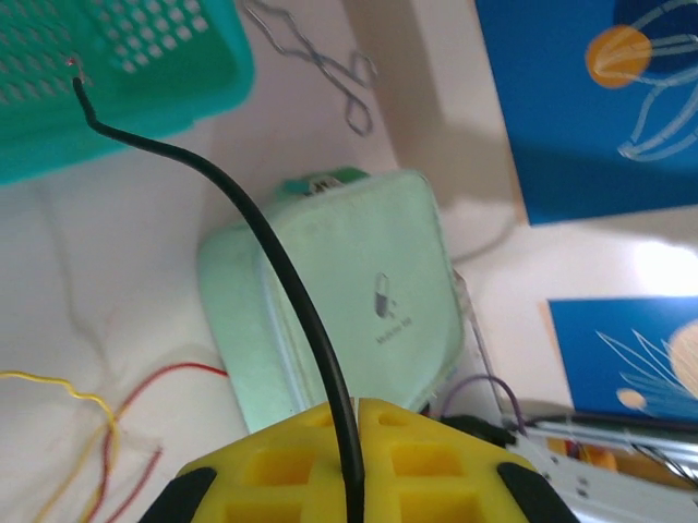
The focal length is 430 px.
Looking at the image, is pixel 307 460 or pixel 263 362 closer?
pixel 307 460

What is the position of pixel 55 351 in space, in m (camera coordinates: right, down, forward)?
(-0.181, 0.056, 0.261)

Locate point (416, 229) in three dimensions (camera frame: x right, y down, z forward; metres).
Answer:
(0.067, -0.032, 0.436)

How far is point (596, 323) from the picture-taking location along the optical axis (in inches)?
24.93

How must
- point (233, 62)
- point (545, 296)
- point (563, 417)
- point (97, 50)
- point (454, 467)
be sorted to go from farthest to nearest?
point (563, 417) → point (545, 296) → point (97, 50) → point (233, 62) → point (454, 467)

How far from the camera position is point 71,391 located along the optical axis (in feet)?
0.870

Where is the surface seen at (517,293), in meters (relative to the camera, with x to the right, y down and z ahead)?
(0.266, 0.052, 0.679)

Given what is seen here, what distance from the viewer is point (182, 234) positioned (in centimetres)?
33.3

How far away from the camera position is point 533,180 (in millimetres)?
577

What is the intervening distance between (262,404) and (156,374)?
3.19 inches

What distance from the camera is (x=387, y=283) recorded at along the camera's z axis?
1.297ft

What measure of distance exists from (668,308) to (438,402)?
337 millimetres

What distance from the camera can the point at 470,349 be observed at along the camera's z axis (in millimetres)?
733

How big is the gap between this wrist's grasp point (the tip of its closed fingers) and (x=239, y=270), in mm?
222

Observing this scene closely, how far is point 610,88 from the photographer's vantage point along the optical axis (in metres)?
0.483

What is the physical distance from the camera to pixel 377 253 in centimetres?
38.6

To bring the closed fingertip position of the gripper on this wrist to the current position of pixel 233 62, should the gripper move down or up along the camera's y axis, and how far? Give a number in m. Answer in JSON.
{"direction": "up", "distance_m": 0.154}

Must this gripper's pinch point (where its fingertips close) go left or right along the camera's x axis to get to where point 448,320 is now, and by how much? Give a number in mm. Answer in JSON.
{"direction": "right", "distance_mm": 107}

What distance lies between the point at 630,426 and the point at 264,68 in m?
0.725

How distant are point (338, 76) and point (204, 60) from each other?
0.265 metres

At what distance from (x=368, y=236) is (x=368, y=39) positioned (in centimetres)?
36.5

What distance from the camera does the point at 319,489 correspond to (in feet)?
0.192

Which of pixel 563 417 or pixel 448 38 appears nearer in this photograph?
pixel 448 38

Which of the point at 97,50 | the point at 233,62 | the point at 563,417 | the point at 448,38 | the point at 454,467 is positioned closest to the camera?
the point at 454,467

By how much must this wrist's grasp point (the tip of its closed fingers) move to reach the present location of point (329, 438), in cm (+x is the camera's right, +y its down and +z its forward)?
(-0.5, -0.5, -2.1)

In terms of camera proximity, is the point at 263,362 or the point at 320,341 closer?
the point at 320,341

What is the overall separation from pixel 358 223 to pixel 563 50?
342mm
